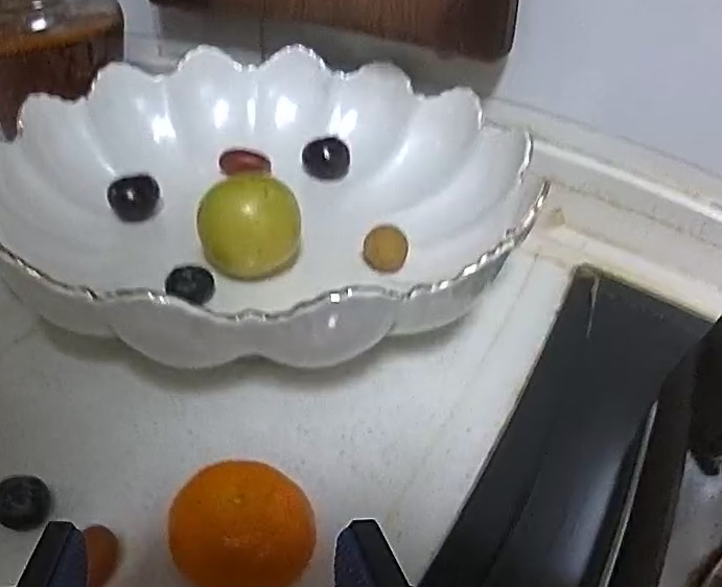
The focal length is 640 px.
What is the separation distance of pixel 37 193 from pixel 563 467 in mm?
291

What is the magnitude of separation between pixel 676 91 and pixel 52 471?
377 mm

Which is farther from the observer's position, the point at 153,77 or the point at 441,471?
the point at 153,77

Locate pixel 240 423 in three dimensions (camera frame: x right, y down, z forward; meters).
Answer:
(-0.046, 0.051, 0.245)

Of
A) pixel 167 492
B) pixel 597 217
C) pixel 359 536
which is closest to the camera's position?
pixel 359 536

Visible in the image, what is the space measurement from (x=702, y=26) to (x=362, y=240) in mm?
238

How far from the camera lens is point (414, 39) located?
0.363 metres

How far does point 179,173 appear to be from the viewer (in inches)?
15.33

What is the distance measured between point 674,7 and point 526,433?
0.253 metres

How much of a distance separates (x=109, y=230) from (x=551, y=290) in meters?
0.242

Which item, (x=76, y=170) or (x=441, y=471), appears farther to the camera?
(x=76, y=170)

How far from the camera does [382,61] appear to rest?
0.405m

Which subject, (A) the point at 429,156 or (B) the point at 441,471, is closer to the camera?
(B) the point at 441,471

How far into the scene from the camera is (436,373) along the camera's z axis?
279 mm

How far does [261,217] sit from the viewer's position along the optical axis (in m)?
0.283

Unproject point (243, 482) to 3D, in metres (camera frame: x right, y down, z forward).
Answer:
(-0.033, 0.055, 0.181)

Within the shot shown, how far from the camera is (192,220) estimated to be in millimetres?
351

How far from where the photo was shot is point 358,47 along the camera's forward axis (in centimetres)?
41.9

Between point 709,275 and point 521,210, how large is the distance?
0.171m

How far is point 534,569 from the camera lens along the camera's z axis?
0.201 meters

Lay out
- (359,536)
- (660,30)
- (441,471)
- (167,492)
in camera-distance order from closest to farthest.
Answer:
(359,536) → (167,492) → (441,471) → (660,30)

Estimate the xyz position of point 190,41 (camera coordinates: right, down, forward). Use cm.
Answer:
(-12.7, -20.6, 48.0)

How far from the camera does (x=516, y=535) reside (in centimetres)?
21.2
